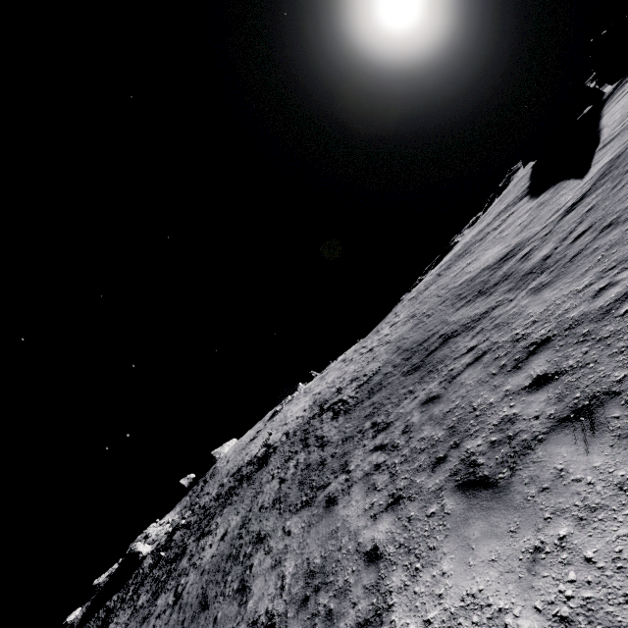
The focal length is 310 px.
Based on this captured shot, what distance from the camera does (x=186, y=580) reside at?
53.3ft

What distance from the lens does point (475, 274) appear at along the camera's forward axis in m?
16.5

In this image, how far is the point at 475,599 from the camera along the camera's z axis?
3.22 m

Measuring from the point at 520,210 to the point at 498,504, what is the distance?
855 inches

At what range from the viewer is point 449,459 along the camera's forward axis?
5.64m

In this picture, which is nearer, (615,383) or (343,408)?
(615,383)

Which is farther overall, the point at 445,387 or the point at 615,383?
the point at 445,387

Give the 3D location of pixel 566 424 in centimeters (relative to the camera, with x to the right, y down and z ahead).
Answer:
(313, 137, 389)

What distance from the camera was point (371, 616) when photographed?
14.6 feet

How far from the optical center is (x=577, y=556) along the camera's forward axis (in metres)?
2.69

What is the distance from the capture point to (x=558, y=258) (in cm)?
853

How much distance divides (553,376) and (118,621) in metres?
34.5

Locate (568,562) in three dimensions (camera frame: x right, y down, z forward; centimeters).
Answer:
(220, 215, 271)

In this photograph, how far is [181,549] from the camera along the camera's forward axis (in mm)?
25391

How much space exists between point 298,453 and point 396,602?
13986mm

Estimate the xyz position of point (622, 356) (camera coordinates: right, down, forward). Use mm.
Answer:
(3814, 528, 3881)

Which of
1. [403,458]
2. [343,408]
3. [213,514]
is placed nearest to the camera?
[403,458]

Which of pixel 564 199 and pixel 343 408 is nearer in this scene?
pixel 564 199

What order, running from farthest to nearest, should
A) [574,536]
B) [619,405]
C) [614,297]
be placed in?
1. [614,297]
2. [619,405]
3. [574,536]

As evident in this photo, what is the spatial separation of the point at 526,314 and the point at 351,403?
1070 cm

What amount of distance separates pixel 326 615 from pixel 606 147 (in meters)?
18.9

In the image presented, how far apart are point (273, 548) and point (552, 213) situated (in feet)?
54.9

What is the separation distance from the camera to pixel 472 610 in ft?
10.3
